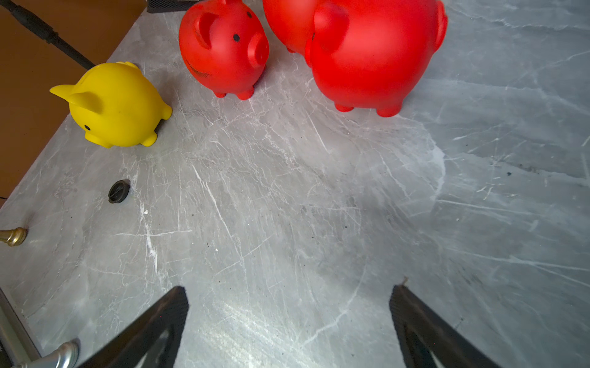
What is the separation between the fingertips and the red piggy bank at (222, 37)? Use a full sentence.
The red piggy bank at (222, 37) is located 26.6 cm from the end effector's fingertips.
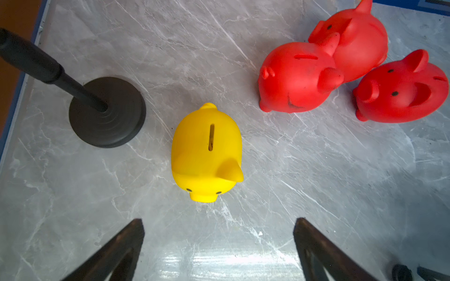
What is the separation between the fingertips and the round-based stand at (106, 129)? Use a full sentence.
The round-based stand at (106, 129) is located 24.4 cm from the end effector's fingertips.
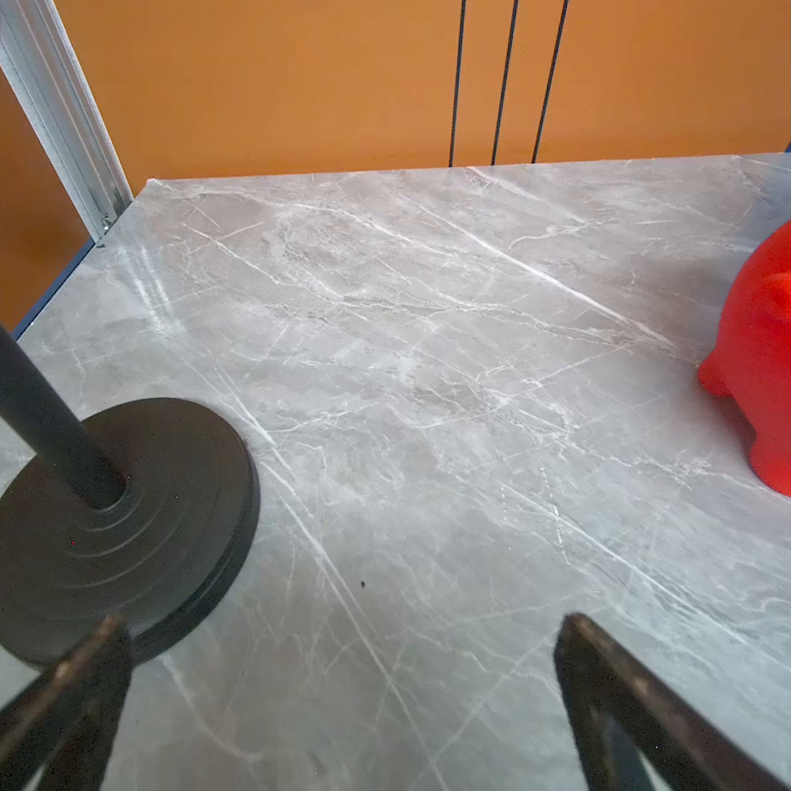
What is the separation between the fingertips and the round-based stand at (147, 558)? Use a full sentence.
The round-based stand at (147, 558) is located 10.4 cm from the end effector's fingertips.
